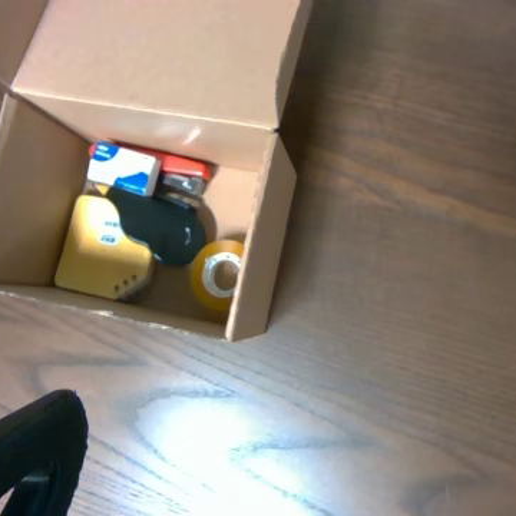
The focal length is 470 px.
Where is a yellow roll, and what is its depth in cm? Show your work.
Position in the image: (224, 251)
Endpoints: (205, 306), (222, 240)
Apparent span = √((222 − 205)² + (306 − 240)²) = 68 px
Physical span ≈ 5.3 cm
Depth = focal length × physical span / apparent span = 470 × 5.3 / 68 = 36.6 cm
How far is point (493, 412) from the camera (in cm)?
34.8
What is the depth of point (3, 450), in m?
0.07
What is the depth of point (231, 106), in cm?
29.6
